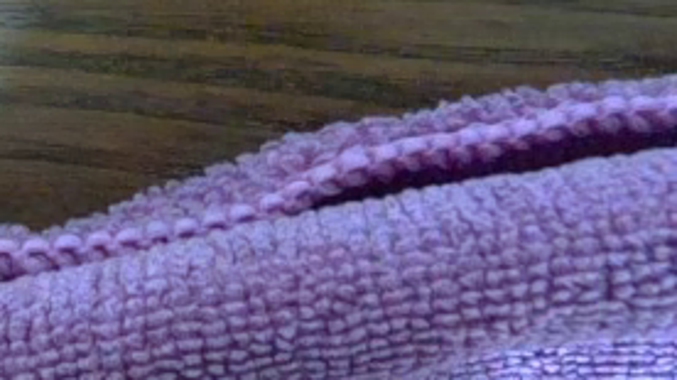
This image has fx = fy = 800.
How far does the camera sit from the spot at x=271, y=324, in cm? Number only. Answer: 6.4
How far off is the spot at x=577, y=204 from whoever took this picture, in cm? Number only. Answer: 6.8
Camera-to-spot at x=229, y=50 range, in cm? Number only. Answer: 8.2
